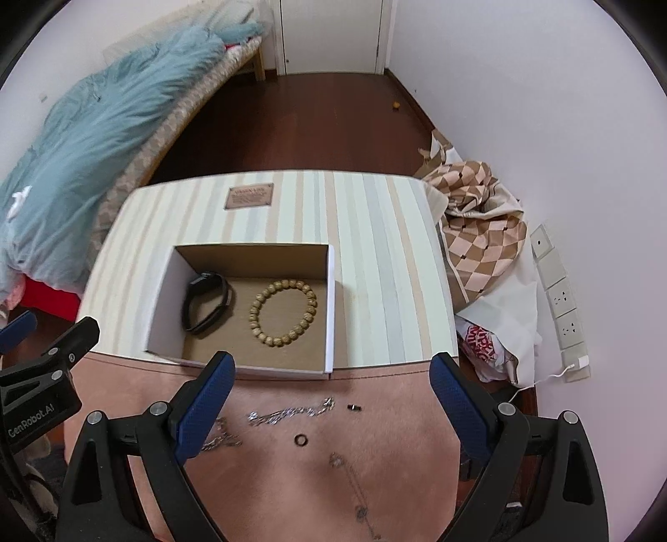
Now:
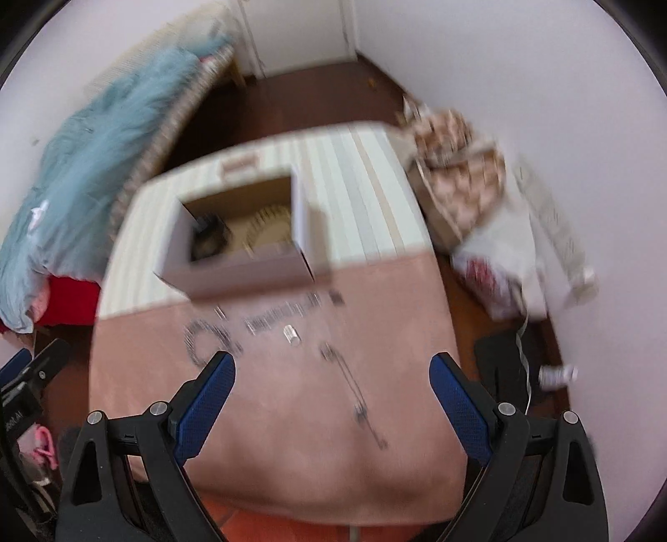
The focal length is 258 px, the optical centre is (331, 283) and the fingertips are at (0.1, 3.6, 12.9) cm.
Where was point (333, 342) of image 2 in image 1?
[343, 451]
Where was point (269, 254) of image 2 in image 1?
[285, 360]
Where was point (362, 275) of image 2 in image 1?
[383, 383]
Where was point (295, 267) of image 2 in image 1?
[317, 376]
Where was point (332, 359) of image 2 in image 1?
[339, 466]
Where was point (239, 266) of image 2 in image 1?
[245, 363]
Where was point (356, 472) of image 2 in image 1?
out of view
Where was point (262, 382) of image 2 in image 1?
[260, 479]
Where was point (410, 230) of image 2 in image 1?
[441, 333]
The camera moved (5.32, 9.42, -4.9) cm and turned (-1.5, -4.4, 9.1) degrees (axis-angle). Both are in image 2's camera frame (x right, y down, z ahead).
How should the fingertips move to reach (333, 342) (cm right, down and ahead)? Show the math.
Same point in image 1: (343, 451)
Lens distortion: too large to triangulate
Depth: about 27.1 cm
Right of the camera = (x - centre x) * depth / focal length = (333 - 331) * 27.1 / 258 = 0.2 cm
Down from the camera = (y - centre y) * depth / focal length = (342 - 283) * 27.1 / 258 = 6.2 cm
Offset = (right, down, depth) - fingertips = (0.2, 6.2, 27.1) - (0.1, 3.6, 12.9) = (0.1, 2.6, 14.2) cm
Between the fingers? no
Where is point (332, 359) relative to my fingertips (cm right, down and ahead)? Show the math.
Same point in image 1: (339, 466)
Lens distortion: too large to triangulate
Depth: about 26.4 cm
Right of the camera: about 0.0 cm
Down from the camera: about 8.0 cm
Offset = (right, down, depth) - fingertips = (0.0, 8.0, 26.4) - (0.1, 3.6, 12.9) = (-0.1, 4.4, 13.5) cm
Between the fingers? no
